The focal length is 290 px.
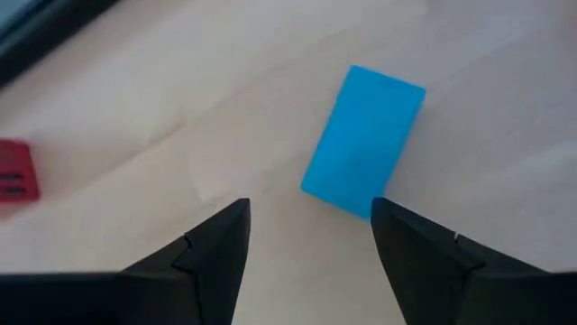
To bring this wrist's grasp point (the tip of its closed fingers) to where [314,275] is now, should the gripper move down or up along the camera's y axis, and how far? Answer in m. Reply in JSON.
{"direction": "down", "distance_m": 0.040}

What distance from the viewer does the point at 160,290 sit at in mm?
46

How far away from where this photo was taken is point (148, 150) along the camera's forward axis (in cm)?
17.9

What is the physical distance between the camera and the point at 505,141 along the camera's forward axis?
12.8cm

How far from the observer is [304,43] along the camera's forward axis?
156 mm

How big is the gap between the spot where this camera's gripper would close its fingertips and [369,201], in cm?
3.1

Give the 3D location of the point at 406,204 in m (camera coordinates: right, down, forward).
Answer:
(0.056, 0.021, 0.138)

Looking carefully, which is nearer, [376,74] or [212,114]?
[376,74]

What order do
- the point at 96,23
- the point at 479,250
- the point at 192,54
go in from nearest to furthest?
the point at 479,250, the point at 192,54, the point at 96,23

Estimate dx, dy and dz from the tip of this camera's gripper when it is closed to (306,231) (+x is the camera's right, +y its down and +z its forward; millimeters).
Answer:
(0, 18, 41)

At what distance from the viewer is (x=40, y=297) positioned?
35 millimetres

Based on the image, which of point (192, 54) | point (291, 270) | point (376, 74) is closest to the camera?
point (376, 74)

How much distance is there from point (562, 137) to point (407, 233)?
0.323ft

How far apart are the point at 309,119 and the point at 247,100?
3.7cm

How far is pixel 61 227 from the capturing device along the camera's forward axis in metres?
0.19

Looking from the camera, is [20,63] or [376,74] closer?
[376,74]

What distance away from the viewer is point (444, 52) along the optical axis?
5.40 inches

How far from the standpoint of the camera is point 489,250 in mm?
65

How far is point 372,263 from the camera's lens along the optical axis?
0.14 m

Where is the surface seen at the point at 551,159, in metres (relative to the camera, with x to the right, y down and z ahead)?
(0.113, 0.000, 0.123)

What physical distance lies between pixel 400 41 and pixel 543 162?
82 millimetres

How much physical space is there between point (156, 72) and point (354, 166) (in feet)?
0.44

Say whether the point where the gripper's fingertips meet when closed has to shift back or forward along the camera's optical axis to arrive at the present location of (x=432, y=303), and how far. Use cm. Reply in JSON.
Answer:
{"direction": "back", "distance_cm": 3.9}

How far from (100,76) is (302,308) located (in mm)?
190

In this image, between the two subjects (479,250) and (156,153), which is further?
(156,153)

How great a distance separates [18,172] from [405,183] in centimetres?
24.0

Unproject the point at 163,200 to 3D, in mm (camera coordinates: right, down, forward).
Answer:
(-74, 24, 174)
